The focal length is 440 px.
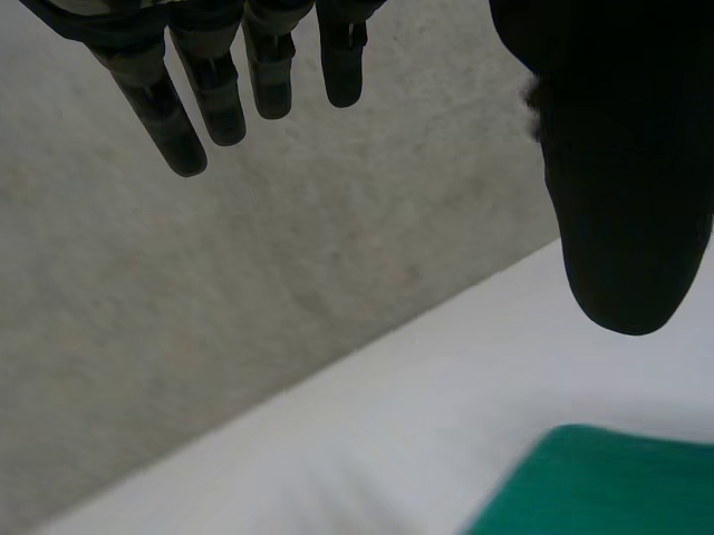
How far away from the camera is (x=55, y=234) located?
54.8 cm

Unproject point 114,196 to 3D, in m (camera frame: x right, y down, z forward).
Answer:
(-0.321, -0.098, 0.572)

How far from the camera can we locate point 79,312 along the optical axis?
559 mm

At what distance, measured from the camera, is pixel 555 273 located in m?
0.704

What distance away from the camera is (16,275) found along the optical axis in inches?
21.00

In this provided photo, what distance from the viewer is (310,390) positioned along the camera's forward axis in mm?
624

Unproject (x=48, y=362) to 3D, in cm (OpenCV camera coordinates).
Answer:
(-39.0, 11.6, 54.7)

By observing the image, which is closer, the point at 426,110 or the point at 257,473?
the point at 257,473

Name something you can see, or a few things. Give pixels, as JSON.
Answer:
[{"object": "towel", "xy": [608, 486]}]

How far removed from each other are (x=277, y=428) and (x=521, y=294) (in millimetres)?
405

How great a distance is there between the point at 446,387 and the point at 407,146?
418 mm

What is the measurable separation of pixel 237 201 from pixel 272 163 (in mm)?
78

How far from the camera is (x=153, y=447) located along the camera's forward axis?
1.941ft

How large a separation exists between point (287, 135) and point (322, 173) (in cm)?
7.7

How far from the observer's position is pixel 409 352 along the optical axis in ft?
2.011

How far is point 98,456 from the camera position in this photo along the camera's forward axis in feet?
1.863
